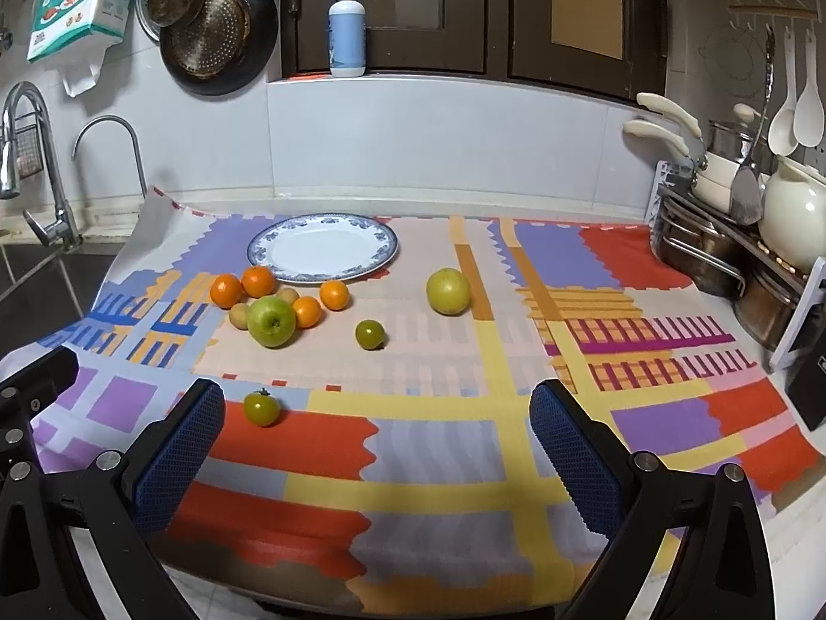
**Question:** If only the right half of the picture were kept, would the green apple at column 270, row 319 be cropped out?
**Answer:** yes

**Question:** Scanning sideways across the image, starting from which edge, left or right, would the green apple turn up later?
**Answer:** right

